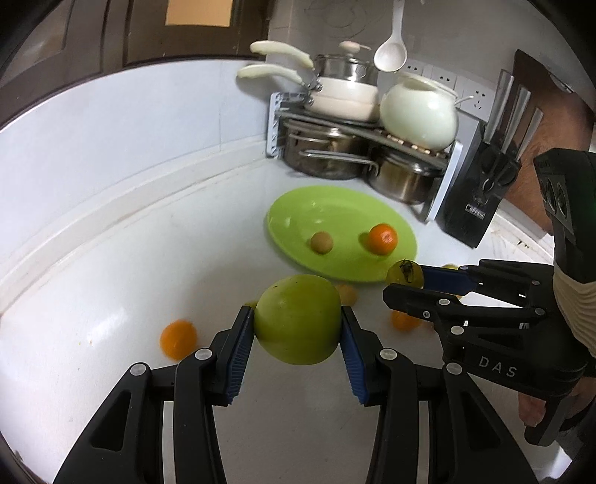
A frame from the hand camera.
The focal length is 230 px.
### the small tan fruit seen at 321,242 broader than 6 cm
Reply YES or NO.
NO

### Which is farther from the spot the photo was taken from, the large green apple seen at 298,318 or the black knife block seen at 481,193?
Looks like the black knife block.

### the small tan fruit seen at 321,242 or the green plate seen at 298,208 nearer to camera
The small tan fruit is closer to the camera.

